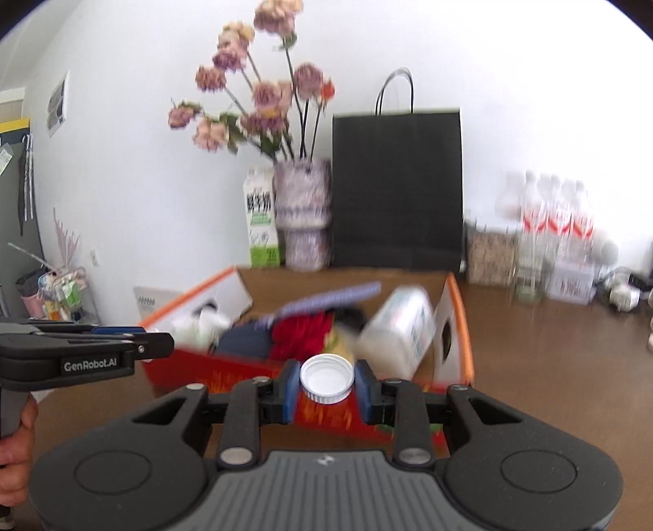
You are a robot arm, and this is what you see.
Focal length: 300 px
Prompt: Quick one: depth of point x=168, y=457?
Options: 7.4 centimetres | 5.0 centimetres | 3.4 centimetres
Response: 5.0 centimetres

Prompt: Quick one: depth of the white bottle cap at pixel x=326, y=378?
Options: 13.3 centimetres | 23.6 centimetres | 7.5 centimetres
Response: 13.3 centimetres

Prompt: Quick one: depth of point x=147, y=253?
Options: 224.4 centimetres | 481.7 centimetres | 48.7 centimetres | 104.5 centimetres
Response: 104.5 centimetres

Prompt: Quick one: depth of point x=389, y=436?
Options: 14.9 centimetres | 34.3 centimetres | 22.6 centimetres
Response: 22.6 centimetres

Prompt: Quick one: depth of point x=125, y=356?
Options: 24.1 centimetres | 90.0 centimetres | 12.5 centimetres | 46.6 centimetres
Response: 12.5 centimetres

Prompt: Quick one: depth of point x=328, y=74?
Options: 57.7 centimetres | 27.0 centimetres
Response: 57.7 centimetres

